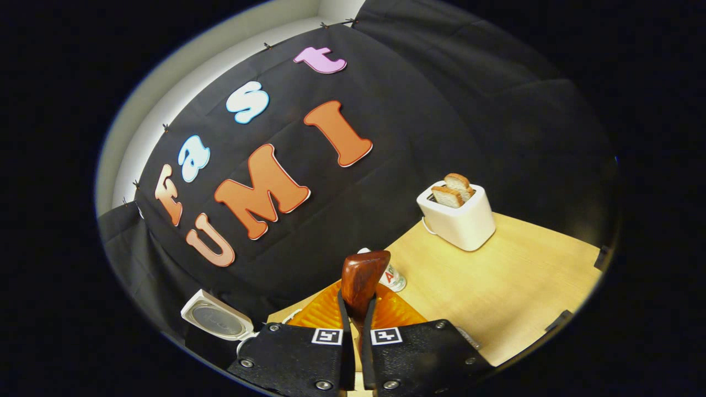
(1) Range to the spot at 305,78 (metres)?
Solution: approximately 0.563 metres
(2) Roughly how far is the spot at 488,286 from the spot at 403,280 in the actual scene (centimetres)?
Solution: approximately 24.4 centimetres
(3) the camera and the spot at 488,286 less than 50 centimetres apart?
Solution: yes
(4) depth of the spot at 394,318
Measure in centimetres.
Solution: approximately 8.1 centimetres
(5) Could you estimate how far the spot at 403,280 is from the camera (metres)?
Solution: approximately 0.441 metres
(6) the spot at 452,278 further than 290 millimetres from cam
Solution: yes
